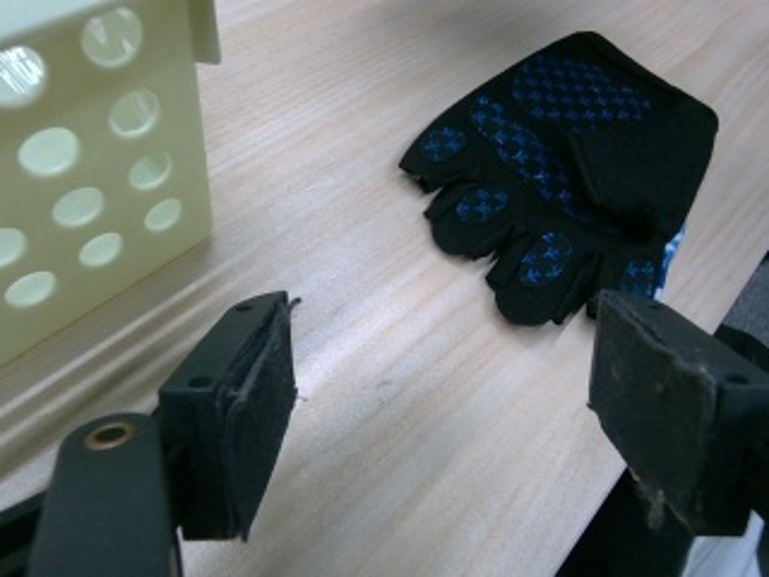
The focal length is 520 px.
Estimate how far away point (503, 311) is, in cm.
14.9
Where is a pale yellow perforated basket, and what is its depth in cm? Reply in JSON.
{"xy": [51, 186], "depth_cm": 8.9}
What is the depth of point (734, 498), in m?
0.067
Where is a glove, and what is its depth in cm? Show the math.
Position in the image: (563, 155)
Opposite edges: (486, 82), (663, 272)
Size in the image = √((663 − 486)² + (272 − 82)²) = 260 px
True size ≈ 8.9 cm
Distance from the camera = focal length × true size ÷ size in the image = 520 × 8.9 ÷ 260 = 17.8 cm
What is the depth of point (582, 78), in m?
0.199
